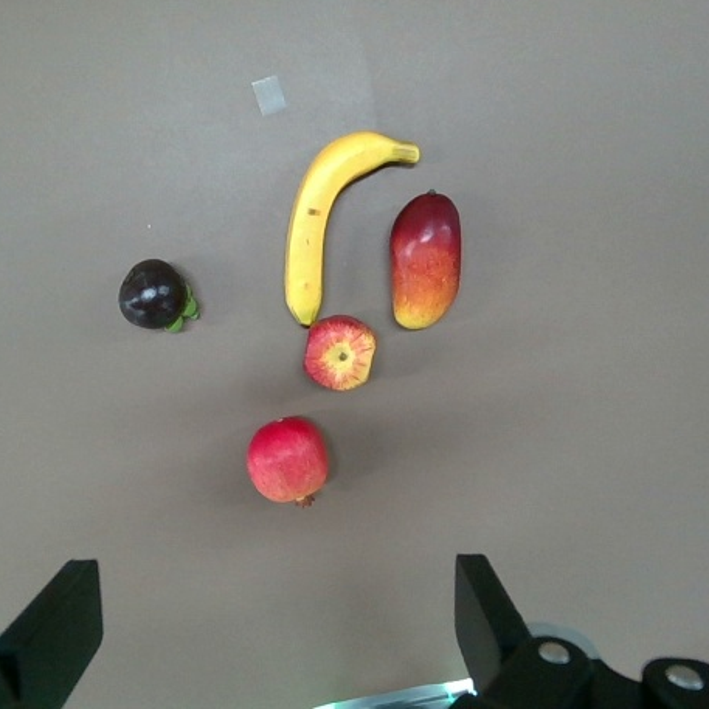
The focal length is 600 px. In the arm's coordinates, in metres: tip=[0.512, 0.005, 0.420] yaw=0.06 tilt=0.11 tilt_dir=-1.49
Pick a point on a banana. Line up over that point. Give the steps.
Banana: at (354, 154)
Spot straight below the gripper: (307, 323)
Gap right in the image: about 0.043 m
Gap up in the image: about 0.151 m
Image right, in the arm's axes = (cos(yaw), sin(yaw)) = (cos(0.06), sin(0.06)) = (0.998, 0.060)
Image up, in the arm's axes = (-sin(yaw), cos(yaw)) = (-0.060, 0.998)
Move = gap right * image right + gap up * image up = 0.043 * (0.998, 0.060) + 0.151 * (-0.060, 0.998) = (0.034, 0.153) m
Goal = tip + move = (0.512, 0.005) + (0.034, 0.153) = (0.546, 0.158) m
Distance to move = sqrt(0.034^2 + 0.153^2) = 0.157 m
Lined up to begin with (within 0.02 m)? 0.157 >= 0.02, so no
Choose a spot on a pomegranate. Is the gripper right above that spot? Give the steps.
Pomegranate: at (286, 456)
Spot straight below the gripper: (307, 323)
Gap right in the image: about -0.021 m
Gap up in the image: about -0.116 m
Image right, in the arm's axes = (cos(yaw), sin(yaw)) = (cos(0.06), sin(0.06)) = (0.998, 0.060)
Image up, in the arm's axes = (-sin(yaw), cos(yaw)) = (-0.060, 0.998)
Move = gap right * image right + gap up * image up = -0.021 * (0.998, 0.060) + (-0.116) * (-0.060, 0.998) = (-0.014, -0.117) m
Goal = tip + move = (0.512, 0.005) + (-0.014, -0.117) = (0.498, -0.112) m
Distance to move = sqrt((-0.014)^2 + (-0.117)^2) = 0.118 m
Lined up (within 0.02 m)? 0.118 >= 0.02, so no
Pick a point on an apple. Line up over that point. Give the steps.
Apple: at (340, 348)
Spot straight below the gripper: (307, 323)
Gap right in the image: about 0.029 m
Gap up in the image: about -0.015 m
Image right, in the arm's axes = (cos(yaw), sin(yaw)) = (cos(0.06), sin(0.06)) = (0.998, 0.060)
Image up, in the arm's axes = (-sin(yaw), cos(yaw)) = (-0.060, 0.998)
Move = gap right * image right + gap up * image up = 0.029 * (0.998, 0.060) + (-0.015) * (-0.060, 0.998) = (0.030, -0.013) m
Goal = tip + move = (0.512, 0.005) + (0.030, -0.013) = (0.542, -0.008) m
Distance to move = sqrt(0.030^2 + (-0.013)^2) = 0.033 m
Lined up to begin with (within 0.02 m)? 0.033 >= 0.02, so no
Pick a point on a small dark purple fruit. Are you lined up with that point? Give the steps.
Small dark purple fruit: at (154, 293)
Spot straight below the gripper: (307, 323)
Gap right in the image: about -0.133 m
Gap up in the image: about 0.034 m
Image right, in the arm's axes = (cos(yaw), sin(yaw)) = (cos(0.06), sin(0.06)) = (0.998, 0.060)
Image up, in the arm's axes = (-sin(yaw), cos(yaw)) = (-0.060, 0.998)
Move = gap right * image right + gap up * image up = -0.133 * (0.998, 0.060) + 0.034 * (-0.060, 0.998) = (-0.135, 0.026) m
Goal = tip + move = (0.512, 0.005) + (-0.135, 0.026) = (0.377, 0.031) m
Distance to move = sqrt((-0.135)^2 + 0.026^2) = 0.137 m
Lined up (within 0.02 m)? 0.137 >= 0.02, so no
